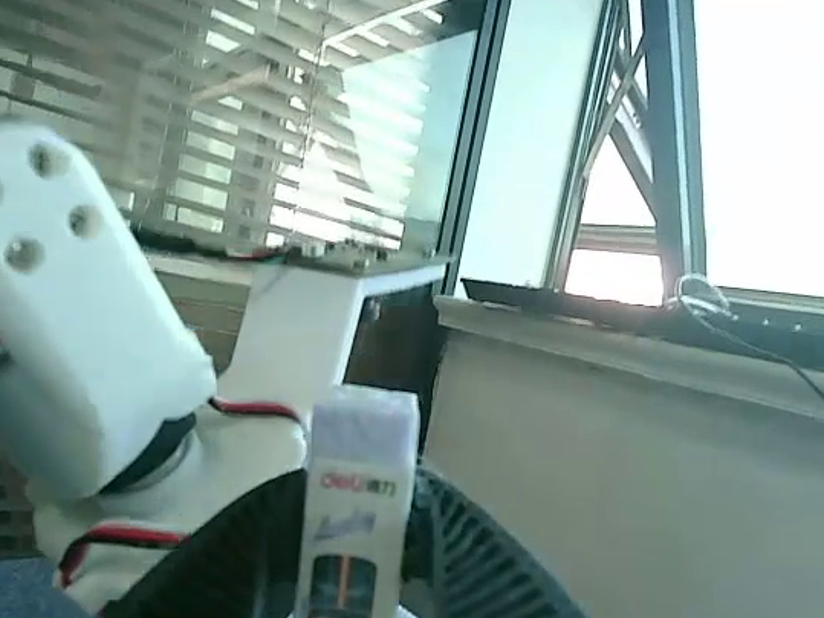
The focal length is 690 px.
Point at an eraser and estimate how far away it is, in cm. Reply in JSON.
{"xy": [352, 554], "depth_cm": 11.2}
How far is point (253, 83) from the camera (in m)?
0.694
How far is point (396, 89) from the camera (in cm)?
78.6
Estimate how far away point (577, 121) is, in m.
0.901
